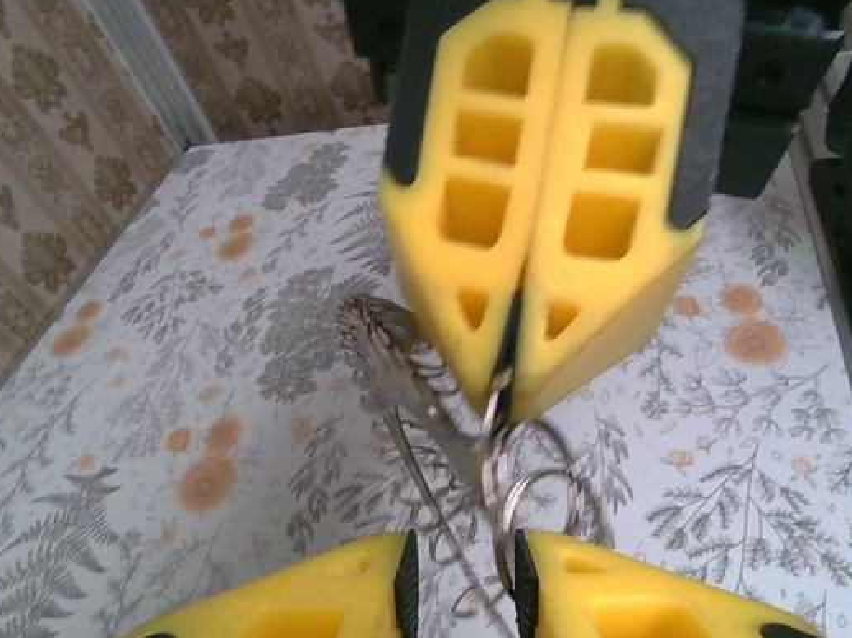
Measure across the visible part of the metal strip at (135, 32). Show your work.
Physical size: about 5.7 cm
Edge pixels: (113, 47), (152, 22)
Size in pixels = sqrt((152 - 113)^2 + (47 - 22)^2) = 46 px
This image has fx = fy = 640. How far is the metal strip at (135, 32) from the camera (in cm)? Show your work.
Depth = focal length * physical size / size in pixels = 640 * 5.7 / 46 = 79.3 cm
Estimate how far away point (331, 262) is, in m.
0.608
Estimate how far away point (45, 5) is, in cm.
69.4
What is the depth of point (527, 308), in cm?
9.5
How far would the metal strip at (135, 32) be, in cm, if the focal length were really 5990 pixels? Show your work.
Depth = focal length * physical size / size in pixels = 5990 * 5.7 / 46 = 742.2 cm
